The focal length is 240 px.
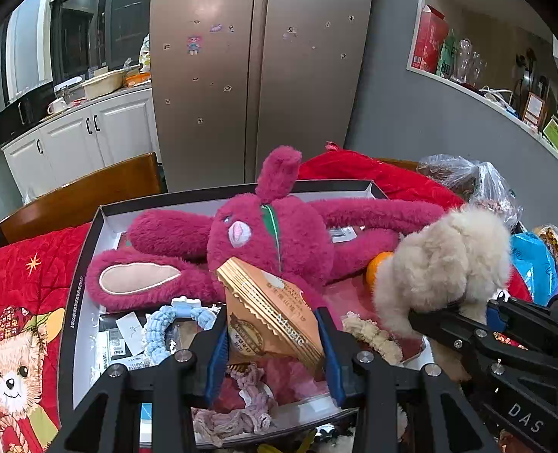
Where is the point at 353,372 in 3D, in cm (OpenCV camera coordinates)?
(2.7, 5.1, 6.8)

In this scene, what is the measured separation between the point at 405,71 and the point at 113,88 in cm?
154.3

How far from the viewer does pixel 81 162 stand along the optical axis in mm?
1077

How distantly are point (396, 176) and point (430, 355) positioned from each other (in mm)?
281

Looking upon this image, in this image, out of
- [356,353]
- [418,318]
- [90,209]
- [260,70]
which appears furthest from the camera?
[260,70]

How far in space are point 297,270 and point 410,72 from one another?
3.226 ft

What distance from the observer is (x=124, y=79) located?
1033mm

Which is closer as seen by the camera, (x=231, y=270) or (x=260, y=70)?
(x=231, y=270)

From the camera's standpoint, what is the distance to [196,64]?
70.4 centimetres

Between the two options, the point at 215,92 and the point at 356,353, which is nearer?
the point at 356,353

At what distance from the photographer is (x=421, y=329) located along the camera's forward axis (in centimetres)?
11.0

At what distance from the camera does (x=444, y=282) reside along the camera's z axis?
0.09 m

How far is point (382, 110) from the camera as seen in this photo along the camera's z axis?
0.89m

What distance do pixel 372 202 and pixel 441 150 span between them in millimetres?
732

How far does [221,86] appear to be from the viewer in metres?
0.80

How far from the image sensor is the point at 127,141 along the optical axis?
1.14 m

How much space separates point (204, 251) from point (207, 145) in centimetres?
91.7

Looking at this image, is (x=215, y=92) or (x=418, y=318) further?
(x=215, y=92)

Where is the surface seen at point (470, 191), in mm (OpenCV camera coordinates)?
(421, -89, 383)

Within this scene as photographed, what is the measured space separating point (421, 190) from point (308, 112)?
0.79m

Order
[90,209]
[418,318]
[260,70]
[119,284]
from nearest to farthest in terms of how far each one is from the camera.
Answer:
[418,318]
[119,284]
[90,209]
[260,70]

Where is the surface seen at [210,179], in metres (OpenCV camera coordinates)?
(-0.330, -0.233, 1.090)

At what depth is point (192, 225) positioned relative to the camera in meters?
0.17
